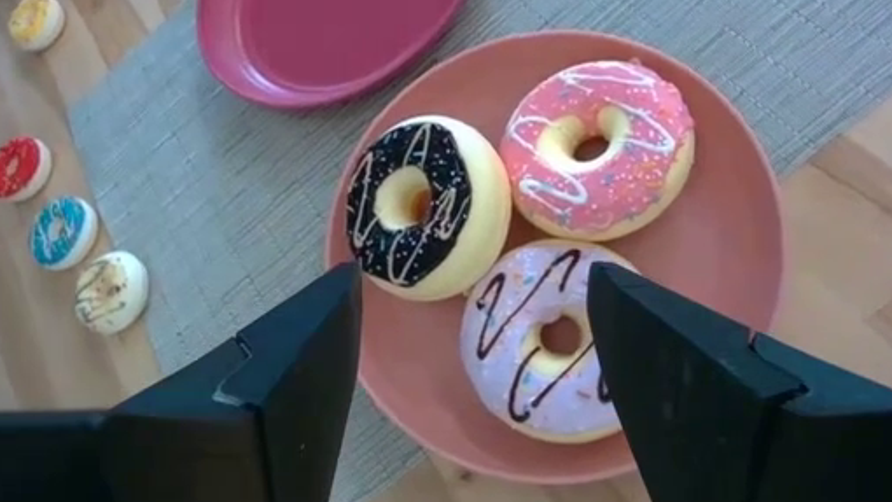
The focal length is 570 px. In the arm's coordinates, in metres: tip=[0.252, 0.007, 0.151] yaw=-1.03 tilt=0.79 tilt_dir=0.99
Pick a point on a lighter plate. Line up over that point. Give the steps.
Lighter plate: pixel (731, 263)
Spot straight below the gripper: (605, 353)
Gap right in the picture: about 0.054 m
Gap up in the picture: about 0.031 m
Picture right, in the arm's axes = (cos(yaw), sin(yaw)) = (cos(-1.03), sin(-1.03)) = (0.515, -0.857)
Picture up, in the arm's axes = (-sin(yaw), cos(yaw)) = (0.857, 0.515)
Move = gap right * picture right + gap up * picture up = 0.054 * (0.515, -0.857) + 0.031 * (0.857, 0.515) = (0.054, -0.030) m
Target = tip + move = (0.252, 0.007) + (0.054, -0.030) = (0.306, -0.023) m
Length of the move = sqrt(0.054^2 + (-0.030)^2) = 0.062 m
Already lined up (within 0.02 m)? 0.062 >= 0.02, so no
